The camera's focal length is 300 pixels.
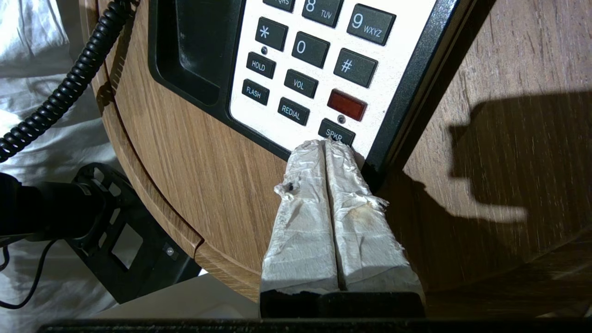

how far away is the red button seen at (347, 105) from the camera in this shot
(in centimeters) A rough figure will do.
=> 11 centimetres
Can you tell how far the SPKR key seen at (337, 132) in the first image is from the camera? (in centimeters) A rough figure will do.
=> 12 centimetres
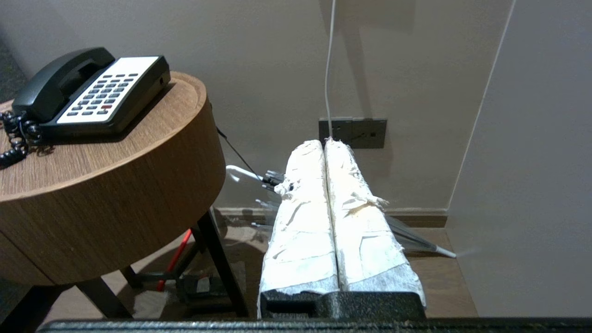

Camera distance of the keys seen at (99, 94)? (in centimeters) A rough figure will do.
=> 44 centimetres
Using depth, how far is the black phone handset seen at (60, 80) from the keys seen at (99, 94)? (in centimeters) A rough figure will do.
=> 6 centimetres
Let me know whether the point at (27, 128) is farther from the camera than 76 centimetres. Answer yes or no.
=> no
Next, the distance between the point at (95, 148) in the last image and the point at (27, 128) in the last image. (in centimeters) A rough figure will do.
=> 9 centimetres
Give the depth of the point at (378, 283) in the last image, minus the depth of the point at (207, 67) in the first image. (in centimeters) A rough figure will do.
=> -10 centimetres
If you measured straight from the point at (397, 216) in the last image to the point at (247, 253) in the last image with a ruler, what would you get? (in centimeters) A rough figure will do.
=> 50 centimetres
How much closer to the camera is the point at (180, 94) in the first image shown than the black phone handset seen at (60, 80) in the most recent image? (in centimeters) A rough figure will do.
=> 27 centimetres
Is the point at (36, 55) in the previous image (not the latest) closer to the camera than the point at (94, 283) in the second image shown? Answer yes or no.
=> yes
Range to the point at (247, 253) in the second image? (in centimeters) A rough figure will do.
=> 96 centimetres
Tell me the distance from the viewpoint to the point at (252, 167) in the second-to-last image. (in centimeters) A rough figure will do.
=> 19 centimetres
